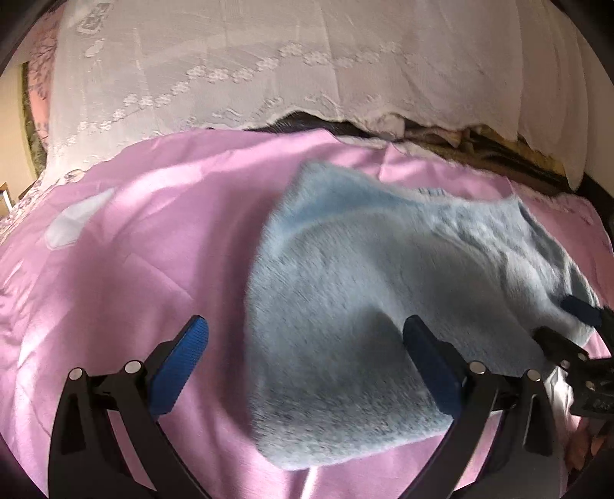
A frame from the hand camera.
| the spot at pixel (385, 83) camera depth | 0.399 m |
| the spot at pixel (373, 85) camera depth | 0.409 m |
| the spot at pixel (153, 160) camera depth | 0.359 m |
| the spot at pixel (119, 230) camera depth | 0.208 m |
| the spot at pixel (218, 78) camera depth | 0.421 m |
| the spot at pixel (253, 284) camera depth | 0.129 m |
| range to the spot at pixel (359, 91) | 0.428 m |
